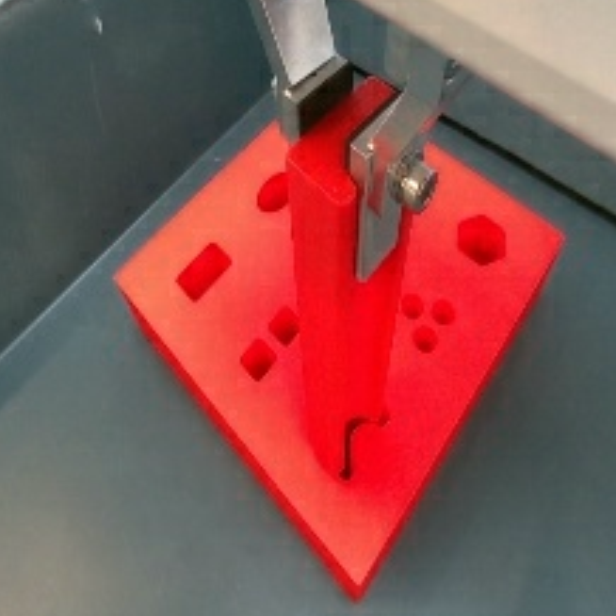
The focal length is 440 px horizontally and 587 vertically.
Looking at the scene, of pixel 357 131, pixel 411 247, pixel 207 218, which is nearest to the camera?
pixel 357 131

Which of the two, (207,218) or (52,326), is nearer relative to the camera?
(207,218)

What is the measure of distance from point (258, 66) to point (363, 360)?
0.353m

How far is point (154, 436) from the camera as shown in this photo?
12.47 inches

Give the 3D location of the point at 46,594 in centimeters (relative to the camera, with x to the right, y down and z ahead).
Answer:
(-16.3, 13.5, 27.5)

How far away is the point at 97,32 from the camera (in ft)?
1.139

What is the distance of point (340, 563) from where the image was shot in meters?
0.225

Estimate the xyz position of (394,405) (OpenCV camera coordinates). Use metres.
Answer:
(0.051, 0.044, 0.260)

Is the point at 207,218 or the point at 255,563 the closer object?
the point at 255,563

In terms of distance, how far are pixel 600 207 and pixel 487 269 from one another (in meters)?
0.164

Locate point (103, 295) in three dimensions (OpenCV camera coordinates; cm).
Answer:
(-17.3, -0.8, 37.6)

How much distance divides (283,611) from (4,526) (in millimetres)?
194

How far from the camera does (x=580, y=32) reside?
0.062 m

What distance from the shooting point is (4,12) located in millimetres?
307

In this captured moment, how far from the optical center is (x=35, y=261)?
1.173ft

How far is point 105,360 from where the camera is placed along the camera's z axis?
1.140 feet

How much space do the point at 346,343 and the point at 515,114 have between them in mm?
326

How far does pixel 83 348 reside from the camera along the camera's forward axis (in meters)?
0.353

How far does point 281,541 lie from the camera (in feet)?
0.915

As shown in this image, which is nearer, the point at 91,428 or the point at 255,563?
the point at 255,563

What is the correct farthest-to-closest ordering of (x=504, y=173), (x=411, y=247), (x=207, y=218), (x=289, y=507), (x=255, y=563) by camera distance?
(x=504, y=173)
(x=207, y=218)
(x=411, y=247)
(x=255, y=563)
(x=289, y=507)

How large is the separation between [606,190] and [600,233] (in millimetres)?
28

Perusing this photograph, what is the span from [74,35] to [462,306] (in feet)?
1.050
